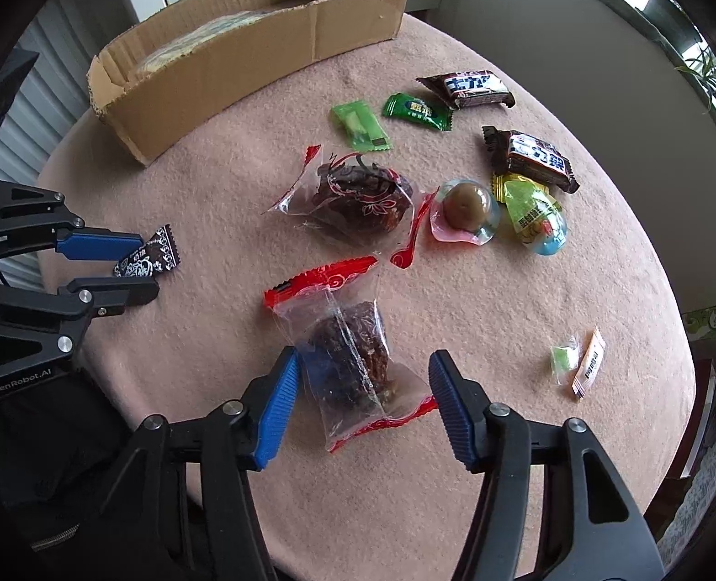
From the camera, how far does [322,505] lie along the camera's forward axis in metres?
0.11

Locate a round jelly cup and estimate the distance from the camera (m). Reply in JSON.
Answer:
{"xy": [466, 206], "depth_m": 0.137}

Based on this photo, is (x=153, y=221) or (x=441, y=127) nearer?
(x=153, y=221)

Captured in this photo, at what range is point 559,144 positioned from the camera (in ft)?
0.56

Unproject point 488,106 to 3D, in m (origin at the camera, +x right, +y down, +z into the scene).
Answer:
(0.103, -0.146, 0.171)

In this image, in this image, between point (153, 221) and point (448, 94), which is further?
point (448, 94)

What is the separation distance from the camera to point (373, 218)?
0.403 ft

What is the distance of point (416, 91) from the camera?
0.548 ft

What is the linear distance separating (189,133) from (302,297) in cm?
14.6

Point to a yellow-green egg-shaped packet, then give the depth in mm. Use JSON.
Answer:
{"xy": [534, 217], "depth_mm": 134}

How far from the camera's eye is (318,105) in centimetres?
15.8

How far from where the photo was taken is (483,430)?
0.07m

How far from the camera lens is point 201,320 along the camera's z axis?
12.7cm

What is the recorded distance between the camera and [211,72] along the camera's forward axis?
0.373 feet

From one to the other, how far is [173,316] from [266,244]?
2.53 inches

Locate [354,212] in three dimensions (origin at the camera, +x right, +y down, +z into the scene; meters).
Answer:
(-0.002, -0.035, 0.124)

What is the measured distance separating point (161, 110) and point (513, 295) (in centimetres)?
23.7

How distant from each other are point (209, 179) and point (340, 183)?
8.6 cm
